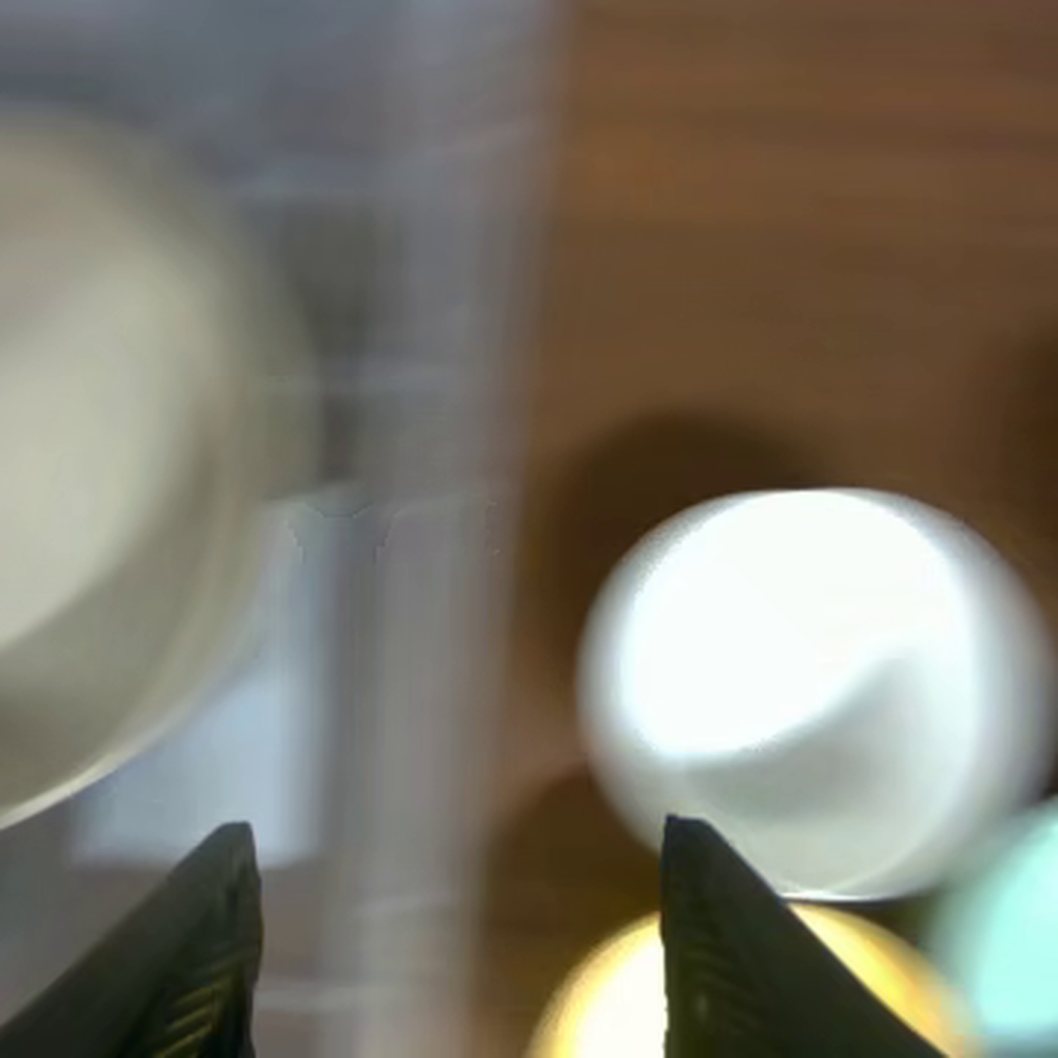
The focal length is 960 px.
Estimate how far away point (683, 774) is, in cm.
32.2
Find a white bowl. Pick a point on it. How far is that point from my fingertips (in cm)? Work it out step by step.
Where the fingertips would meet: pixel (436, 875), depth ≈ 9.5 cm
White bowl: pixel (815, 692), depth ≈ 32.5 cm
Ahead = object depth - fingertip depth = 32.5 - 9.5 = 23.0 cm
Right of the fingertips ≈ 12.9 cm
Down from the fingertips ≈ 2.2 cm
Total distance = √(ahead² + right² + down²) = √(23.0² + 12.9² + 2.2²) = 26.5 cm
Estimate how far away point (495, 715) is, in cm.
32.6
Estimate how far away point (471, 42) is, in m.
0.364
